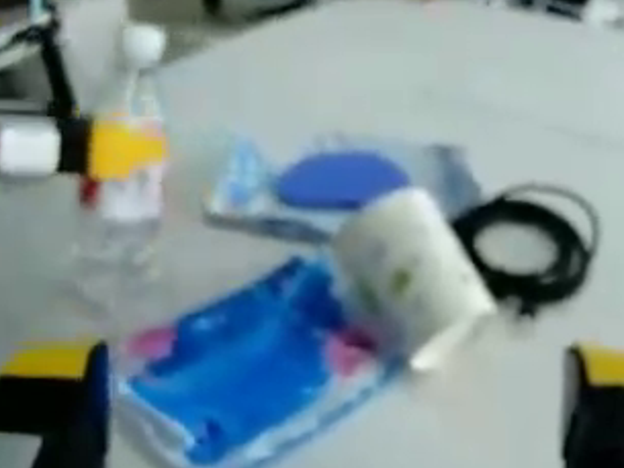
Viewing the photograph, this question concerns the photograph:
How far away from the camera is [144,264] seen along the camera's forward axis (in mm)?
312

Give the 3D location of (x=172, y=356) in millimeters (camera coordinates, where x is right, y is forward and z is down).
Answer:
(-80, 238, 73)

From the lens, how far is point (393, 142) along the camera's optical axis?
396mm

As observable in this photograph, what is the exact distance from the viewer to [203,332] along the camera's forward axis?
0.25 meters

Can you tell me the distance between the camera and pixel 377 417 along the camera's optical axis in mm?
213

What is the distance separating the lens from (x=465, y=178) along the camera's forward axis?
32.2 cm

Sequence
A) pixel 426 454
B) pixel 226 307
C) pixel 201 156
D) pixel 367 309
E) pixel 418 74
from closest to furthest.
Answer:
pixel 426 454 → pixel 367 309 → pixel 226 307 → pixel 201 156 → pixel 418 74

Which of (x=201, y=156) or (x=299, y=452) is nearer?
(x=299, y=452)

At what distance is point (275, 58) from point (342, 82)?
6.30 inches

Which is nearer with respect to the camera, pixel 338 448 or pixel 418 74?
pixel 338 448

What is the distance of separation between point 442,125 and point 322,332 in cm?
28.7

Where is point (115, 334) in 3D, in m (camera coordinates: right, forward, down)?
(-0.129, 0.264, 0.071)

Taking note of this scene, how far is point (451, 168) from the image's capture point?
34.4 centimetres

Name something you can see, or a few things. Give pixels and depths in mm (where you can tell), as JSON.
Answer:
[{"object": "blue pack", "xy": [244, 364], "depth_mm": 218}, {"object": "blue round lid", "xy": [340, 178], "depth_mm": 358}, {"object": "coiled black cable", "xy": [541, 238]}, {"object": "paper cup", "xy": [408, 272], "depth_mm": 213}]

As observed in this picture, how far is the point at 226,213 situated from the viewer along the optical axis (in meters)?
0.34

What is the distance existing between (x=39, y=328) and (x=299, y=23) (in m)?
0.76

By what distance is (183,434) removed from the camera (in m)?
0.19

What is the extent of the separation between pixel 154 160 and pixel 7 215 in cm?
27.3
